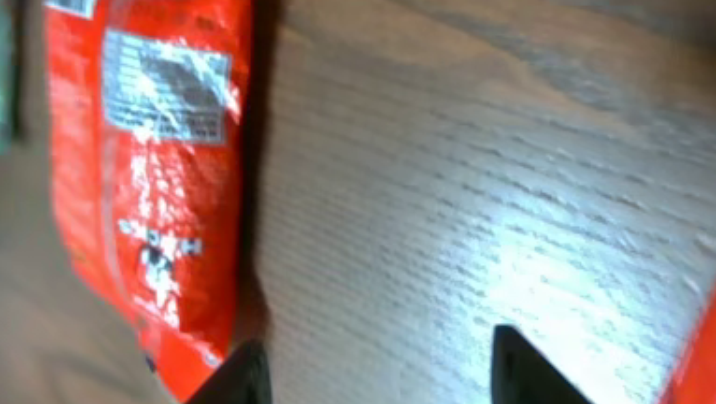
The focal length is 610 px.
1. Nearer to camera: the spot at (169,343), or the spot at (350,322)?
the spot at (350,322)
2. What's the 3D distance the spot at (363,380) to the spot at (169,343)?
7.9 cm
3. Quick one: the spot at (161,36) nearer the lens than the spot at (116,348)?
yes
